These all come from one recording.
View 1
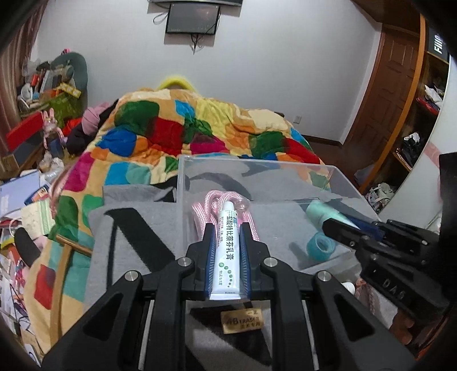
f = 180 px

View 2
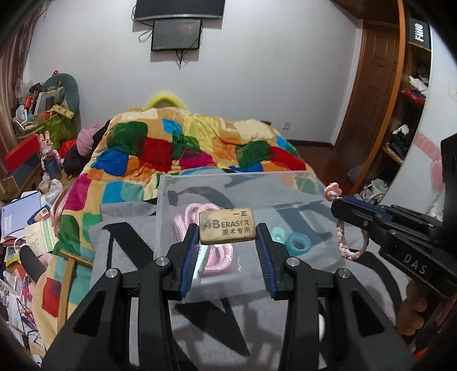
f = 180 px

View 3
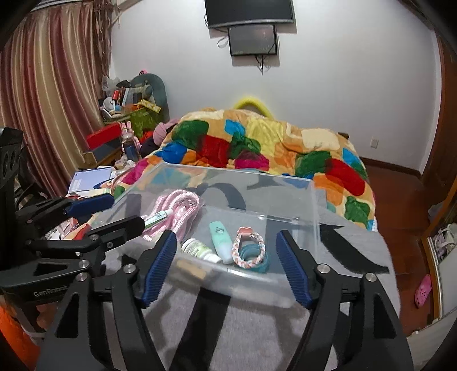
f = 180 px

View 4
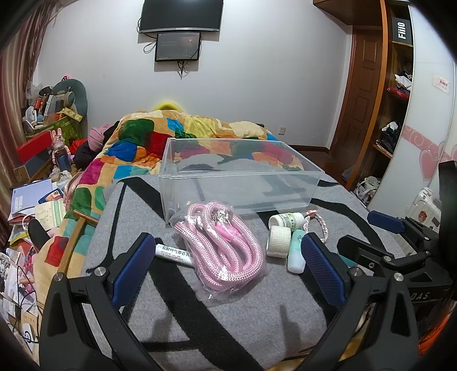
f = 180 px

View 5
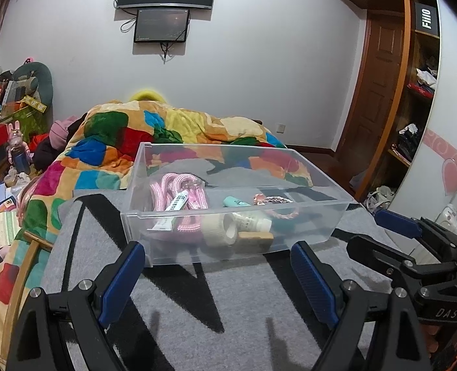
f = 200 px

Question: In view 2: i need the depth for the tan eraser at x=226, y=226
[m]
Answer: 0.120 m

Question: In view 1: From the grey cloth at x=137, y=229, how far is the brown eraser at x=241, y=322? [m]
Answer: 0.163 m

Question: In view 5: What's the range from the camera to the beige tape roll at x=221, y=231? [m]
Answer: 0.178 m

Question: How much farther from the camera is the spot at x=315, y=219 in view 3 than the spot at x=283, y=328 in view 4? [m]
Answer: 0.046 m

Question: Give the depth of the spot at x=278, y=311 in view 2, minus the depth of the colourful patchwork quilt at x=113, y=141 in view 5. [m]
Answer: -0.406 m

